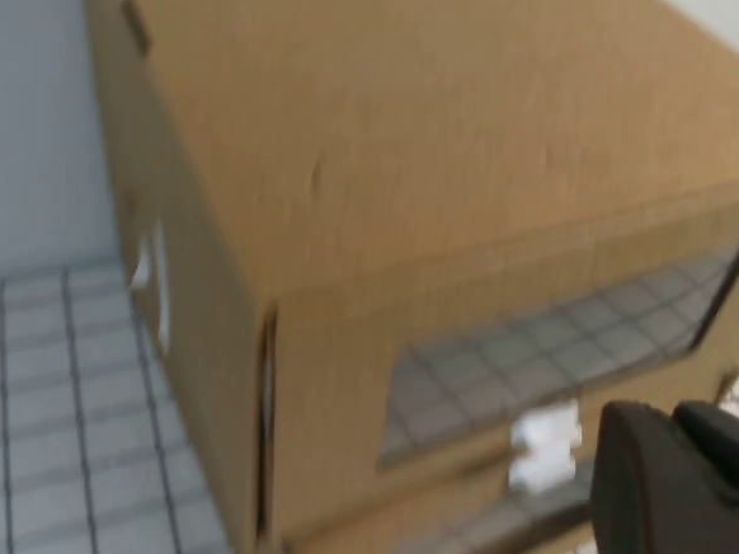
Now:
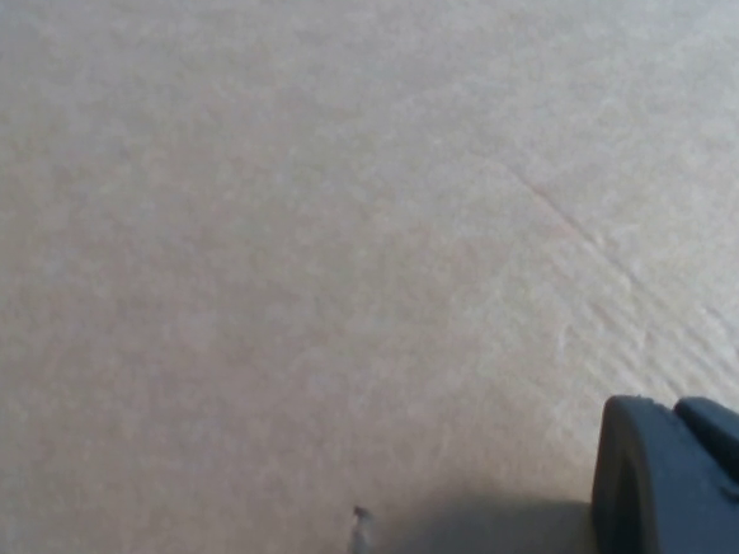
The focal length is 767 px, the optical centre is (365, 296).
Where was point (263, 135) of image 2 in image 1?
[326, 61]
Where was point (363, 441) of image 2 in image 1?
[336, 154]
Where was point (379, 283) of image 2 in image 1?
[361, 113]
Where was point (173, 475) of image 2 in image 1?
[258, 150]
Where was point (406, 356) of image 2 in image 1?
[365, 135]
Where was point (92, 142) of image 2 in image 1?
[250, 55]
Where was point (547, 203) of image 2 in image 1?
[454, 99]
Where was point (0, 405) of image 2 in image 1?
[198, 122]
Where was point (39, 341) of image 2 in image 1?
[216, 108]
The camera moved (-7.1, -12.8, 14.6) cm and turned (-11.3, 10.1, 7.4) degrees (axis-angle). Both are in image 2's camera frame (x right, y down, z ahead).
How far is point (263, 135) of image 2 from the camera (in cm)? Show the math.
Match in image 1: (326, 61)
Lens distortion: small
Without the rotation = (326, 61) rotated by (11.3, -10.1, -7.4) degrees = (134, -110)
Parallax in y = -110 - 135 = -245 px
Pixels from centre = -110 - 296 = -406 px
Depth = (focal length × move down - pixels from centre × move ahead) / parallax = (767 × (-12.8) - (-406) × 14.6) / (-245) = (-9817.6 - (-5927.6)) / (-245) = -3890 / (-245) = 15.9 cm
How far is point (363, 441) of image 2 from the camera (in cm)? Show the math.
Match in image 1: (336, 154)
Lens distortion: small
Without the rotation = (336, 154) rotated by (11.3, -10.1, -7.4) degrees = (162, -2)
Parallax in y = -2 - 441 = -443 px
Pixels from centre = -2 - 296 = -298 px
Depth = (focal length × move down - pixels from centre × move ahead) / parallax = (767 × (-12.8) - (-298) × 14.6) / (-443) = (-9817.6 - (-4350.8)) / (-443) = -5466.8 / (-443) = 12.3 cm
